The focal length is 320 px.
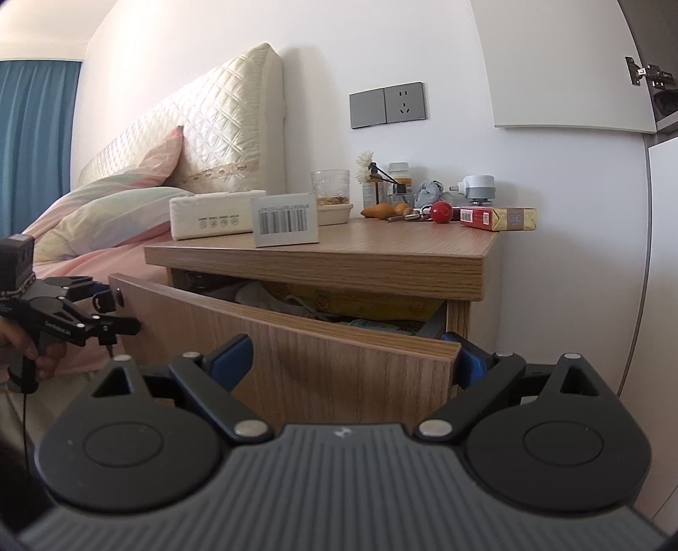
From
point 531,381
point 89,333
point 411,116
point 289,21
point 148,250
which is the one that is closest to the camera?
point 531,381

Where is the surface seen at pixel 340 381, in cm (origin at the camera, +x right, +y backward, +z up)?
(-0.2, -12.2, -4.8)

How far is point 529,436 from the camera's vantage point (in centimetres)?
4.7

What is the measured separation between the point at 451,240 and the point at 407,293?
0.066m

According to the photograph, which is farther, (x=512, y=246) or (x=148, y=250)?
(x=512, y=246)

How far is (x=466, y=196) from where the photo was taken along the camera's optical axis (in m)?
0.529

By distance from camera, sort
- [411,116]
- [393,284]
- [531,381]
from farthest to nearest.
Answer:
[411,116]
[393,284]
[531,381]

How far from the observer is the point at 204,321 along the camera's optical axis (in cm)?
17.0

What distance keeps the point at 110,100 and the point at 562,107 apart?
2186 mm

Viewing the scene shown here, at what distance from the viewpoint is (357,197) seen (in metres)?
0.690

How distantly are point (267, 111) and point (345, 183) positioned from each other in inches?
11.61

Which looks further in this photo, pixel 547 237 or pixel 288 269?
pixel 547 237

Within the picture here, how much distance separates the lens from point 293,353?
134 mm

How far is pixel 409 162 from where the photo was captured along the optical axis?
0.627m

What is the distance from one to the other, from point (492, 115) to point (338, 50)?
40.3 cm

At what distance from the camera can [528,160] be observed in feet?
1.659

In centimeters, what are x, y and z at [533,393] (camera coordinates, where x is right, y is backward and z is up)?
(5.8, -7.8, -4.0)

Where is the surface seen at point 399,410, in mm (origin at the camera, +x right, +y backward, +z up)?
(21, -110, -56)

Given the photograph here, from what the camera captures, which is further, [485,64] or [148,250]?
[485,64]

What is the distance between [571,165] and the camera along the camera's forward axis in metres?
0.461

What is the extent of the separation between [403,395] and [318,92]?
75.8 cm

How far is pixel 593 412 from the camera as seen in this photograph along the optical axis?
4.9 centimetres

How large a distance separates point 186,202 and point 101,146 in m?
1.850
